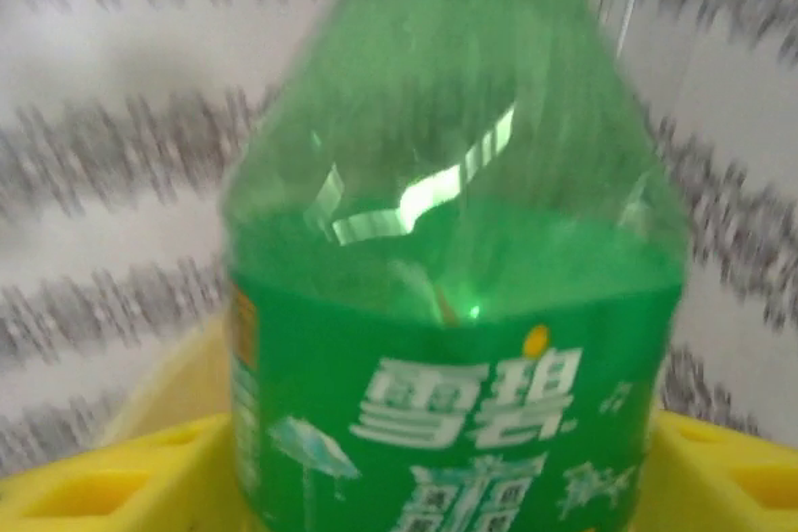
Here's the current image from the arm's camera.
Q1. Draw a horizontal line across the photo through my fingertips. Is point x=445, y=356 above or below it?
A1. Point x=445, y=356 appears above the fingertips in the photo.

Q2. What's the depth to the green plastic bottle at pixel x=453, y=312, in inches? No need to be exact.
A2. Close to 2 inches.

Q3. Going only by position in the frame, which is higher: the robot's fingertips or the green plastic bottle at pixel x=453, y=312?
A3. The green plastic bottle at pixel x=453, y=312 is higher in the frame.

